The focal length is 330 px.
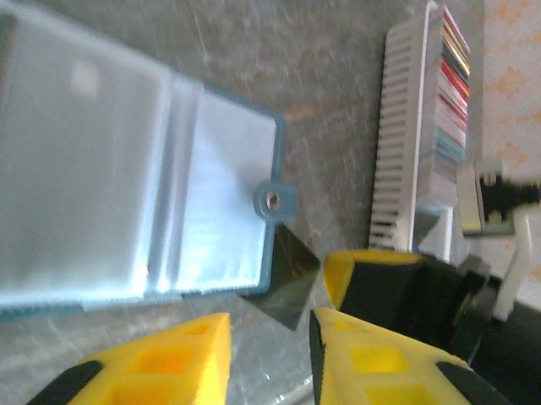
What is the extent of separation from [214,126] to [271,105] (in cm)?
5.5

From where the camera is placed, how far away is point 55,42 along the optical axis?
0.358ft

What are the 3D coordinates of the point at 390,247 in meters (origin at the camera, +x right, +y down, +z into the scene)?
(0.102, 0.036, 0.272)

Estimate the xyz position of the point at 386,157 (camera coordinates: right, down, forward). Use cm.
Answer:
(10.5, -4.0, 28.9)

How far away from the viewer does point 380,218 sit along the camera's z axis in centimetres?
28.5

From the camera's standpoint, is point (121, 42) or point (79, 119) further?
point (121, 42)

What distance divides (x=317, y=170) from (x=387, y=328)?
113 mm

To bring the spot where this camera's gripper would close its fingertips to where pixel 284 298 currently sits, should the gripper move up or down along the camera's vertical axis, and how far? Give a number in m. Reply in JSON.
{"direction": "down", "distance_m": 0.027}

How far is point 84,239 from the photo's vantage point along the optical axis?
0.382 ft

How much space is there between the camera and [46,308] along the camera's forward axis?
112mm

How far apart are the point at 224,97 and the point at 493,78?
69.3cm

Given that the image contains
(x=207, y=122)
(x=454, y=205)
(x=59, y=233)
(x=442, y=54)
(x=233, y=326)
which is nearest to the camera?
(x=59, y=233)

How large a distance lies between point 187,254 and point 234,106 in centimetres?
7.9

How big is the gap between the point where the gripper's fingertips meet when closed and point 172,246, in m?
0.070

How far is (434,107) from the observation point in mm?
267

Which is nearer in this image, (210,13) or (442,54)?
(210,13)

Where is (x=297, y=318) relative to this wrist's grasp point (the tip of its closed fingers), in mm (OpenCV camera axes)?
(20, 44, 132)

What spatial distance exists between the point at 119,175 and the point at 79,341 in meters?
0.066

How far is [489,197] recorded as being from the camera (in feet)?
0.523

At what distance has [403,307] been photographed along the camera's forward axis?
0.601 feet

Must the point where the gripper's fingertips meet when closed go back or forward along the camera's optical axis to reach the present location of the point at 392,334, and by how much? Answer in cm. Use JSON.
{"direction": "back", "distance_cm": 2.0}

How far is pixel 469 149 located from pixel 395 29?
1.083 ft

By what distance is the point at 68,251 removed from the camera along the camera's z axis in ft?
0.369

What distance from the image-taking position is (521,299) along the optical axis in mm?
610

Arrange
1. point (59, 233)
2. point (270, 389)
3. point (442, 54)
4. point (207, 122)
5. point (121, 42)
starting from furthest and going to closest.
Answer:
point (442, 54) > point (270, 389) > point (207, 122) > point (121, 42) > point (59, 233)

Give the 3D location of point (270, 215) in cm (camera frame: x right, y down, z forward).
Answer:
(0.2, 0.6, 17.0)

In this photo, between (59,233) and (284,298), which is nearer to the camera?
(59,233)
